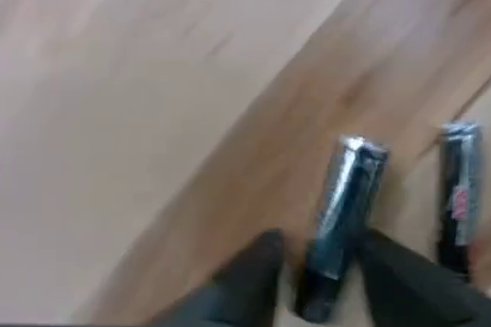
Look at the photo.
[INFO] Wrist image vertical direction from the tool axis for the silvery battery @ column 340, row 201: up
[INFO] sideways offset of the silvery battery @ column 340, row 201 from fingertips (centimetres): right by 0.2
